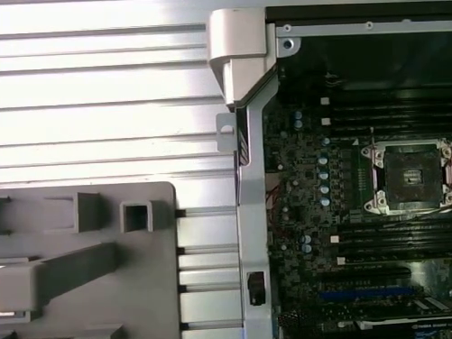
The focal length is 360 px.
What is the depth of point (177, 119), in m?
0.382
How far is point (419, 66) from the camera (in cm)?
29.8
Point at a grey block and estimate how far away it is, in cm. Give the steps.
Pixel: (83, 218)
Opposite edges: (73, 195), (73, 233)
Size in pixels = 233 − 195 = 38 px
Real size ≈ 3.6 cm
Distance from the camera = focal length × real size ÷ size in pixels = 360 × 3.6 ÷ 38 = 34.1 cm
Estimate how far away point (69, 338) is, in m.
0.362
